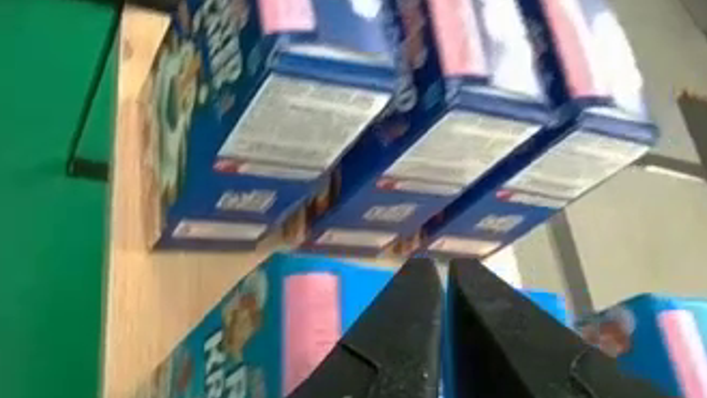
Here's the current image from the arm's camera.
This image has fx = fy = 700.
Is it the case that the surface at (400, 319) is closer to the camera than the surface at (693, 128)?
Answer:
yes
Is it the case that the surface at (372, 18) is closer to the camera than the surface at (293, 300)?
Answer:
no
Is it the case that the surface at (566, 181) is closer to the camera than the surface at (304, 74)?
Answer:
no
Estimate the distance that separates the surface at (693, 128) and the surface at (566, 181). Measure in mm. Tell me briefly.
Answer:
Measured in 3D, the distance from the surface at (693, 128) to the surface at (566, 181) is 2466 mm.
Could you tell me how far apart the surface at (304, 74) and the surface at (132, 371) really are (mm)? Tell me briefly.
Answer:
The straight-line distance between the surface at (304, 74) and the surface at (132, 371) is 127 mm.
